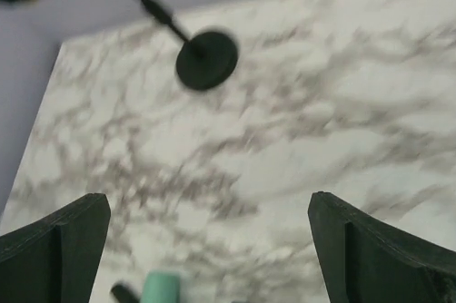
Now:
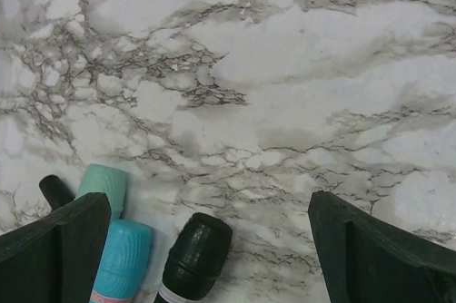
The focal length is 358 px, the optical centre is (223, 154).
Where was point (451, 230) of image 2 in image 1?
hidden
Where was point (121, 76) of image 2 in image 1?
[164, 199]
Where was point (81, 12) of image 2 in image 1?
[129, 151]
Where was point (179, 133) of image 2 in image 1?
[212, 240]
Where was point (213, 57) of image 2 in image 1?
[230, 179]
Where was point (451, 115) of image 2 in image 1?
[405, 207]
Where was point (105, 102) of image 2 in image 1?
[154, 220]
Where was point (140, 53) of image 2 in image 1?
[176, 179]
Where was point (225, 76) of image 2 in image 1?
[241, 192]
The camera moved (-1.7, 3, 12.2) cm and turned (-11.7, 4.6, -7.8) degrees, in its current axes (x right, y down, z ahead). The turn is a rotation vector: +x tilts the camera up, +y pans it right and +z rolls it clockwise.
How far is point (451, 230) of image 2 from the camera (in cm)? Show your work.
Match in image 1: hidden, so can't triangulate
Depth by eye ~ 25.0 cm
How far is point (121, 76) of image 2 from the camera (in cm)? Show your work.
Match in image 1: (164, 199)
Lens distortion: small
Corrected for the turn = (164, 199) rotated by (11.7, -4.6, 7.8) degrees = (134, 115)
Shift in y = 115 - 76 = 39 px
Pixels from centre = 115 - 154 = -39 px
Depth = (focal length * move down - pixels from centre * move ahead) / shift = (358 * 3 - (-39) * 12.2) / 39 = (1074 - (-475.8)) / 39 = 1549.8 / 39 = 39.7 cm
